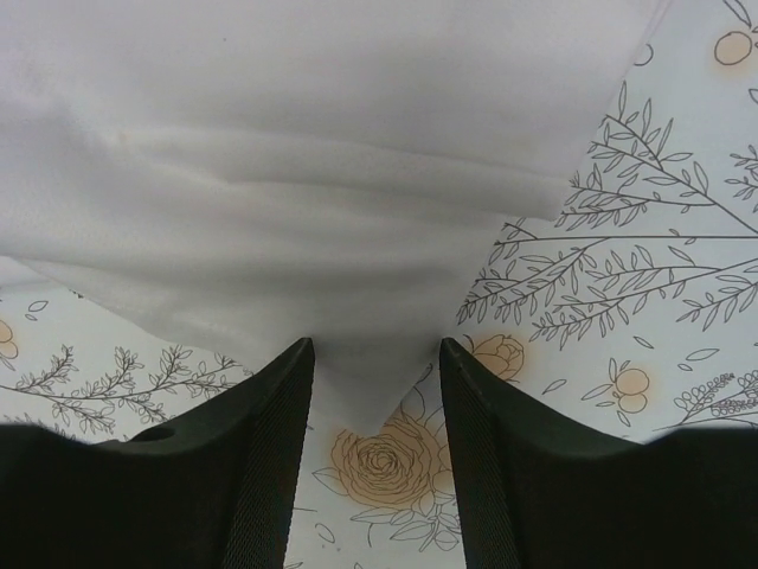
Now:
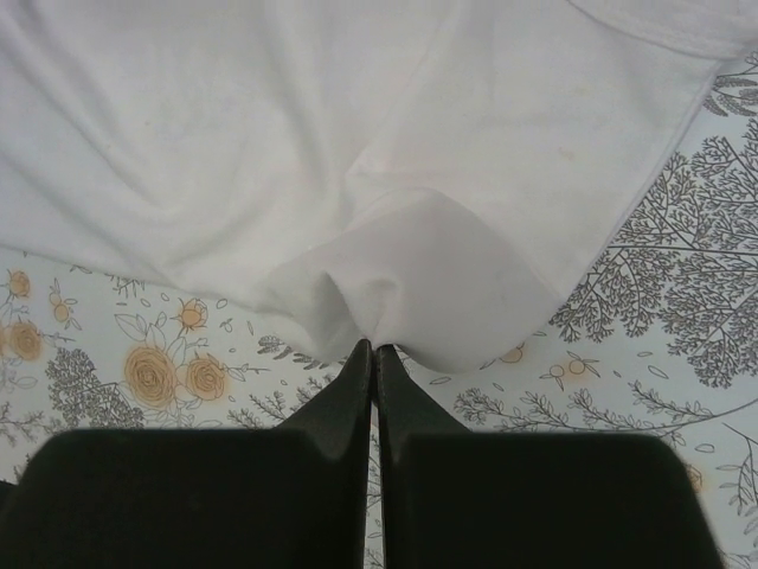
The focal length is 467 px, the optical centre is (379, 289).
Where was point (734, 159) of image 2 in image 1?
out of view
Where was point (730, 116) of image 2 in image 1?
out of view
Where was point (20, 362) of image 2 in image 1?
out of view
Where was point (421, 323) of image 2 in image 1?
out of view
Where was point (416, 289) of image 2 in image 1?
out of view
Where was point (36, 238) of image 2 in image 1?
out of view
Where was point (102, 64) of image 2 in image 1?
out of view
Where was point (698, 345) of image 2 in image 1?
out of view
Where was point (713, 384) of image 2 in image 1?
out of view
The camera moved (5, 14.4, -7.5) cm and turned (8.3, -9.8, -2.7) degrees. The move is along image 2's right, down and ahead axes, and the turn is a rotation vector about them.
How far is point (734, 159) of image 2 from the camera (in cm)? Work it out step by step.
In image 1: out of view, so can't triangulate
Depth by eye: about 18.1 cm
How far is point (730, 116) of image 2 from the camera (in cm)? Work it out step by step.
In image 1: out of view, so can't triangulate
Depth by eye: about 17.9 cm
